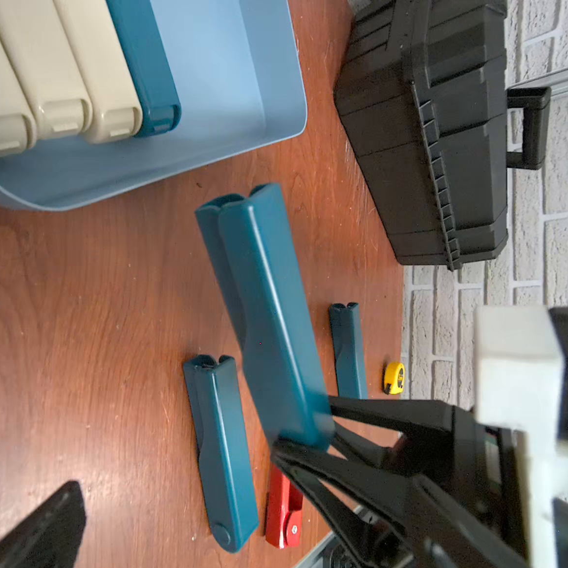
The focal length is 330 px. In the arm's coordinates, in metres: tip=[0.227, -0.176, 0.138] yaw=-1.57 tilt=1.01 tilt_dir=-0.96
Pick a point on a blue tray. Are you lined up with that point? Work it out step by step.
Blue tray: at (231, 52)
Where the gripper would land if it went straight down: (56, 409)
Error right in the picture ≈ 0.130 m
Error up in the picture ≈ 0.257 m
Picture right, in the arm's axes = (cos(yaw), sin(yaw)) = (cos(-1.57), sin(-1.57)) = (0.001, -1.000)
Picture up, in the arm's axes = (-sin(yaw), cos(yaw)) = (1.000, 0.001)
Move = error right × picture right + error up × picture up = 0.130 × (0.001, -1.000) + 0.257 × (1.000, 0.001) = (0.257, -0.130) m
Target = tip + move = (0.227, -0.176) + (0.257, -0.130) = (0.484, -0.306) m
Length of the move = √(0.257² + (-0.130)²) = 0.288 m
Lined up (within 0.02 m)? 0.288 ≥ 0.02, so no
